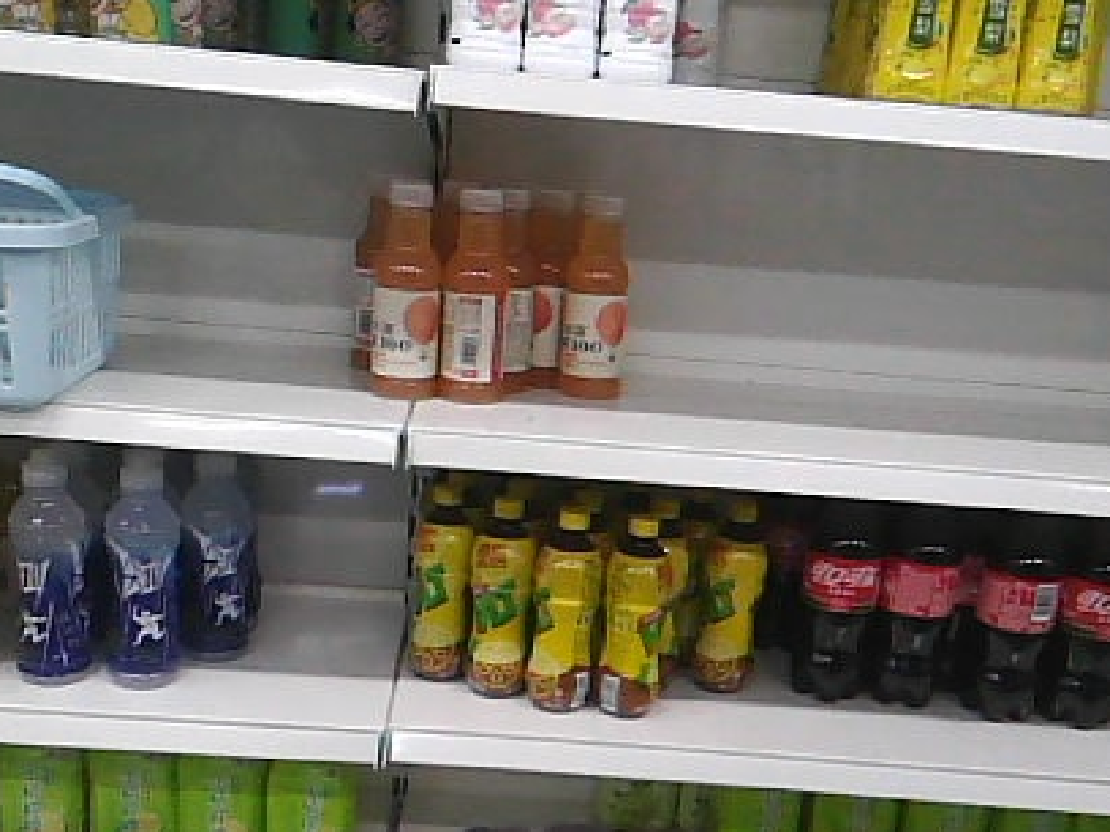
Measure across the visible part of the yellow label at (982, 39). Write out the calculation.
Physical size ≈ 5.6 cm
Endpoints: (952, 36), (1017, 44)
Apparent size = sqrt((1017 - 952)^2 + (44 - 36)^2) = 65 px
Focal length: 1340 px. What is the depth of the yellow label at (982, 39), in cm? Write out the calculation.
Depth = focal length * physical size / apparent size = 1340 * 5.6 / 65 = 115.4 cm
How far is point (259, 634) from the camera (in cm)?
148.2
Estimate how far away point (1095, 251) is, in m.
1.48
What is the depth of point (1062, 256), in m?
1.48
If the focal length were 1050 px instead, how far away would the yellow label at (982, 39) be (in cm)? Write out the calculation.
Depth = focal length * physical size / apparent size = 1050 * 5.6 / 65 = 90.5 cm
